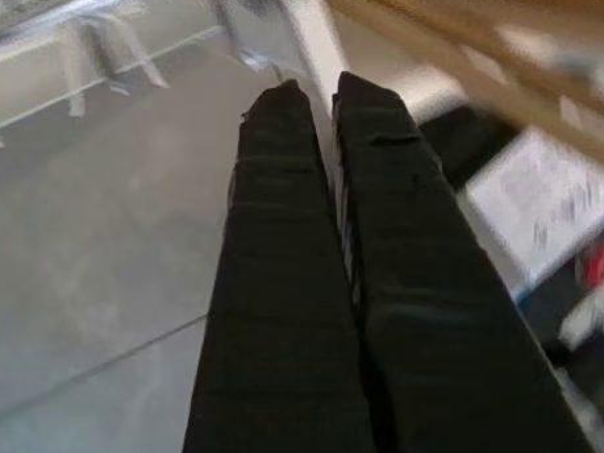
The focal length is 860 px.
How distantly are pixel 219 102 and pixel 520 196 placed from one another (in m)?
0.307

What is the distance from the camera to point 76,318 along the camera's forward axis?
0.783 metres

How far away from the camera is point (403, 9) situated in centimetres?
24.4

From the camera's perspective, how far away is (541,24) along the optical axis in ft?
0.721

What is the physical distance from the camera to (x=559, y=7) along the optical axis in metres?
0.223

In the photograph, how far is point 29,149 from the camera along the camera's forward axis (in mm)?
722

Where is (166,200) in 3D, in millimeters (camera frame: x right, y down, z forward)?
(-126, -25, 773)

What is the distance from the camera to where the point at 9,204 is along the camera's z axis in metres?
0.730

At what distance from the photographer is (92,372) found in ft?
2.644

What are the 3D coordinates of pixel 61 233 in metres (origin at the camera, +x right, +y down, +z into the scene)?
(-0.217, 0.005, 0.753)

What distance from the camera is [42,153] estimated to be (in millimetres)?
724
